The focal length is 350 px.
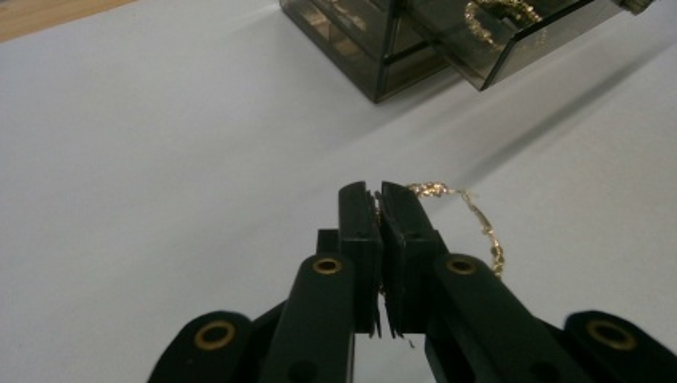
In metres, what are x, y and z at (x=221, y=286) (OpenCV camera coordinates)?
(-0.062, 0.050, 0.182)

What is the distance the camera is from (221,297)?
7.04 inches

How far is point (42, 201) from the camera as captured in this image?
0.20 metres

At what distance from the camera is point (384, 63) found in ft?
0.70

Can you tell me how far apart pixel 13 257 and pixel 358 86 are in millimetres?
228

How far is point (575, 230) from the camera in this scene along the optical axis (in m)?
0.20

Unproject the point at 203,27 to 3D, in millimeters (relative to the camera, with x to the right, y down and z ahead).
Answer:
(-110, -134, 281)

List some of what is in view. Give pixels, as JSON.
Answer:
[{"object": "thin gold-coloured chain bracelet", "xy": [497, 252]}]

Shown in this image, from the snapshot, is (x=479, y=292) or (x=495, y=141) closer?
(x=479, y=292)

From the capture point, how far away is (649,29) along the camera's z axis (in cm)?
30.5

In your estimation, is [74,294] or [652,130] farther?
[652,130]

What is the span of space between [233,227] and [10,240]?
0.394 ft

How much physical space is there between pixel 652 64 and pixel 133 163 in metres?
0.40

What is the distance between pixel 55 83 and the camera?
245 millimetres

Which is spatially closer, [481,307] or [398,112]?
[481,307]

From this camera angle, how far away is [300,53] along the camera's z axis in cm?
27.1

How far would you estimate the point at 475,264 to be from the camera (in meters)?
0.07

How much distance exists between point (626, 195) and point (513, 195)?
0.07 m
